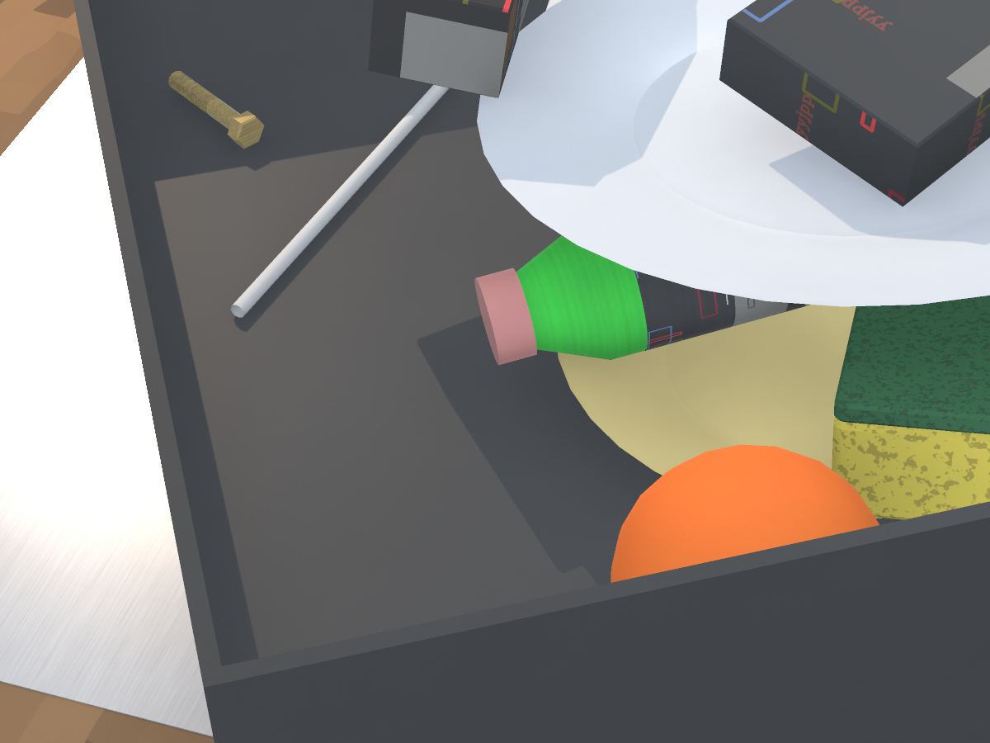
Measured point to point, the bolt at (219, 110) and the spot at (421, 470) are 212 mm apart.
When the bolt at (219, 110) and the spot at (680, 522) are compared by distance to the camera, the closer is the spot at (680, 522).
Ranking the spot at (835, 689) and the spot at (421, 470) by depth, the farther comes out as the spot at (421, 470).
